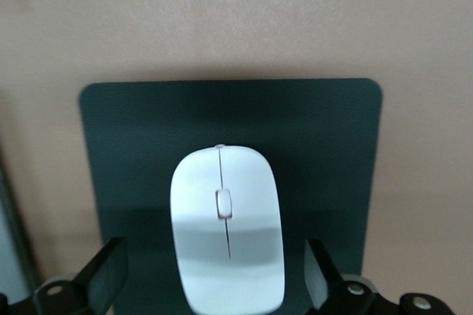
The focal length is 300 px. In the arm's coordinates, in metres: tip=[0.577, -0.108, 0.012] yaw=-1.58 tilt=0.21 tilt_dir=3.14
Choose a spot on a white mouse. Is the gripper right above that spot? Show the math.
White mouse: pixel (226, 233)
Going straight down, the gripper lands at: (217, 239)
Offset right in the picture ≈ 0.005 m
Offset up in the picture ≈ 0.003 m
Picture right, in the arm's axes = (cos(yaw), sin(yaw)) = (cos(-1.58), sin(-1.58)) = (-0.009, -1.000)
Picture up, in the arm's axes = (-sin(yaw), cos(yaw)) = (1.000, -0.009)
Move = offset right × picture right + offset up × picture up = 0.005 × (-0.009, -1.000) + 0.003 × (1.000, -0.009) = (0.003, -0.005) m
Target = tip + move = (0.577, -0.108) + (0.003, -0.005) = (0.580, -0.113) m
Distance to move = √(0.003² + (-0.005)²) = 0.006 m
Lined up (within 0.02 m)? 0.006 < 0.02, so yes
